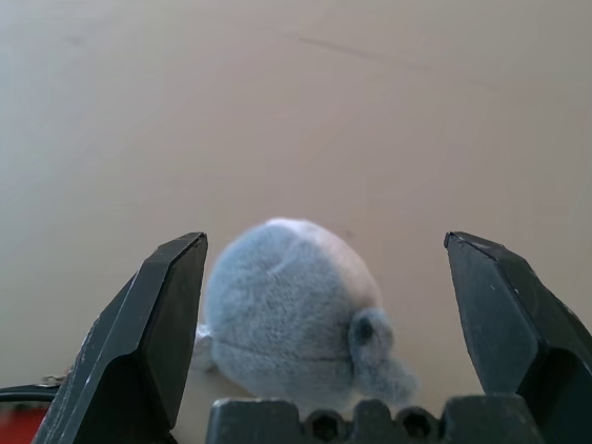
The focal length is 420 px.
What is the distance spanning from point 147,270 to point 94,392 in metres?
0.03

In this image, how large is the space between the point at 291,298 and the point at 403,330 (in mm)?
86

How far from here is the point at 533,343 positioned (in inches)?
3.04

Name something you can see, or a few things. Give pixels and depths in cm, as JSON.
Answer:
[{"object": "small pale grey fuzzy pouch", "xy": [289, 319], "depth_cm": 16.3}]

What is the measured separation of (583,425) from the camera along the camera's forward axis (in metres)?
0.07

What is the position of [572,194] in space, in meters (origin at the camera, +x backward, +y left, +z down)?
(-0.283, -0.191, -0.019)

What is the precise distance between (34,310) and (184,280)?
0.18 m

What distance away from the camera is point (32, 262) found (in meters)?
0.26

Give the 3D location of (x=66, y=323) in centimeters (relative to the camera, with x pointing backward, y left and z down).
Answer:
(-22.7, 12.8, 5.7)

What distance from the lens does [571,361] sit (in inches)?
2.90

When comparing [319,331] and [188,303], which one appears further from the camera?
[319,331]

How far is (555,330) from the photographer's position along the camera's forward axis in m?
0.08

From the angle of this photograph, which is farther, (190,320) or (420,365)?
(420,365)

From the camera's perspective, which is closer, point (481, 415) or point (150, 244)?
point (481, 415)

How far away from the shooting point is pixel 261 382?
0.17m

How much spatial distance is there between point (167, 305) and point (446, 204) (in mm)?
233

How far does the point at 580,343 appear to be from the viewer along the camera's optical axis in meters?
0.07

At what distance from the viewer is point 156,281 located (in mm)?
92
